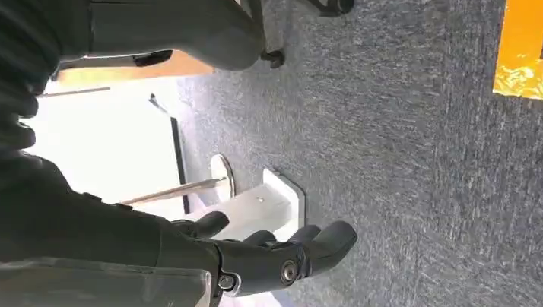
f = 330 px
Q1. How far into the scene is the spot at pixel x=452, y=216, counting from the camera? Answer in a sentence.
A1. The z-distance from the camera to the spot at pixel x=452, y=216 is 0.74 meters.

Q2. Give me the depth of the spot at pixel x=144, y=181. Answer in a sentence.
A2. In this image, the depth of the spot at pixel x=144, y=181 is roughly 3.14 meters.

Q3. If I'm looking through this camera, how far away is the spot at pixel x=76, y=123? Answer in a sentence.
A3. The spot at pixel x=76, y=123 lies at roughly 2.92 meters from the camera.

